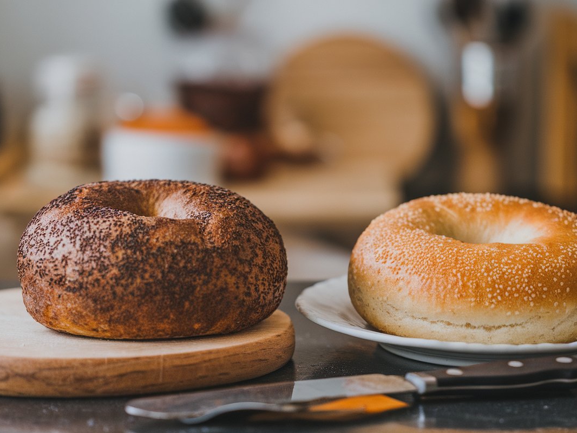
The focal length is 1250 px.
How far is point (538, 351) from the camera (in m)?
0.51
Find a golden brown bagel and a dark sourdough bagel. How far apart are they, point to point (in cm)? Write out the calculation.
Golden brown bagel: pixel (487, 272), depth ≈ 53.5 cm
Dark sourdough bagel: pixel (150, 262), depth ≈ 51.2 cm
Offset across the image ≈ 14.1 cm
Depth offset = 53.5 - 51.2 = 2.3 cm
Total distance = √(offset across the image² + depth offset²) = √(14.1² + 2.3²) = 14.3 cm
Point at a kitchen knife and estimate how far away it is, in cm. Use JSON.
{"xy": [364, 387], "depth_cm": 48.5}
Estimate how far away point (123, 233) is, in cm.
51.8
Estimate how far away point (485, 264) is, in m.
0.54
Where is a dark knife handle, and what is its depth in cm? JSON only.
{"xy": [501, 376], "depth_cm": 49.1}
